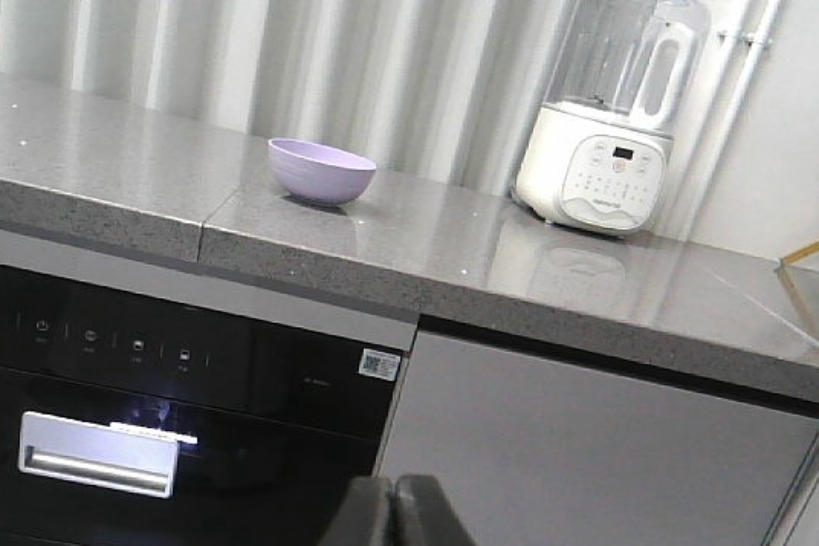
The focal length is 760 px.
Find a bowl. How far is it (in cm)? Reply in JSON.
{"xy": [324, 175], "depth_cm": 88.7}
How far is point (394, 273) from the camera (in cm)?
76.1
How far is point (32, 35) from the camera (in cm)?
129.9
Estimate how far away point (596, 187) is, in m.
1.167
